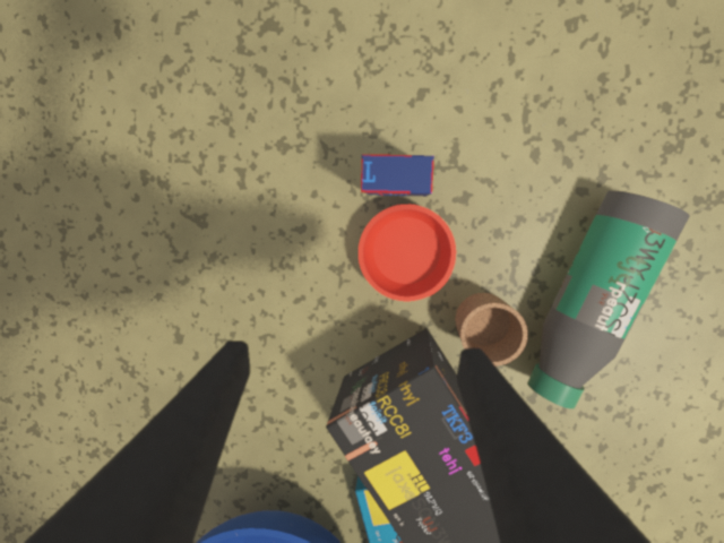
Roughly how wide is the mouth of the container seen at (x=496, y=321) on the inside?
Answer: 33 millimeters.
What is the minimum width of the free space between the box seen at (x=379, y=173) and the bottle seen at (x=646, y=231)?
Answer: 96 millimeters.
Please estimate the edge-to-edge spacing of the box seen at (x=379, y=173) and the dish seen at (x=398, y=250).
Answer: 5 millimeters.
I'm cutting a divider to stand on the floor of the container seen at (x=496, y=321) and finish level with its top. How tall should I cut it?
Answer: 29 millimeters.
